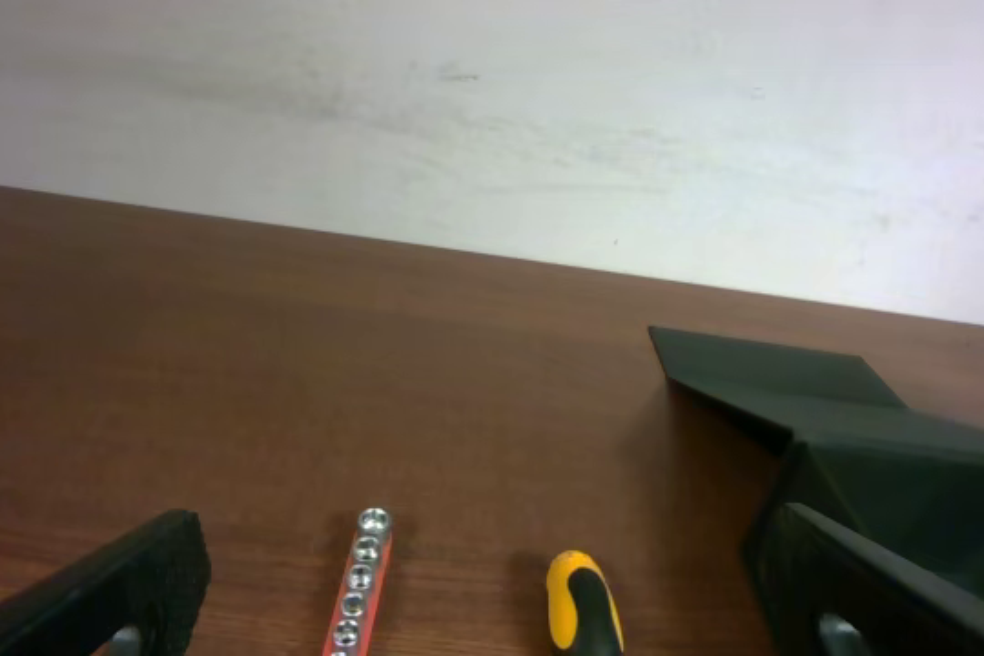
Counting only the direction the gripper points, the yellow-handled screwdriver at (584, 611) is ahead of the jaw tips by 0.096m.
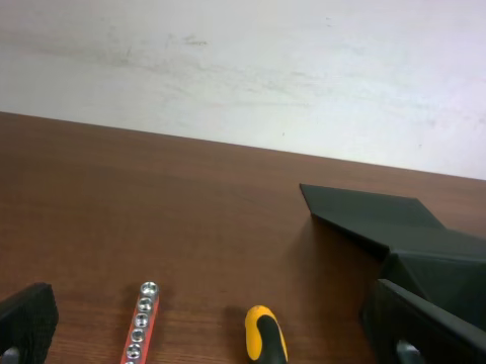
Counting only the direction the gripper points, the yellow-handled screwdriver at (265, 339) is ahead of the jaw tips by 0.096m.
